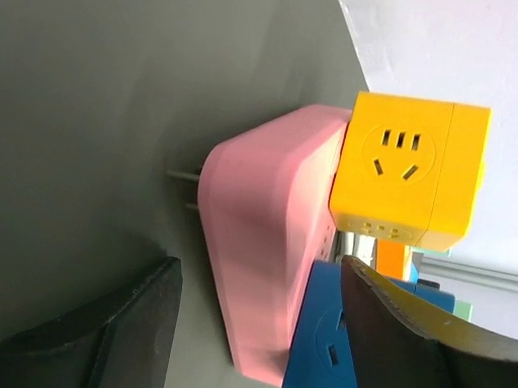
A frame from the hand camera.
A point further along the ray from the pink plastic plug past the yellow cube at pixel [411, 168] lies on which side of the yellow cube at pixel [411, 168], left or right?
right
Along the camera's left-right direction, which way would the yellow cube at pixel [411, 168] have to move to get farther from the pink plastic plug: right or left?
right
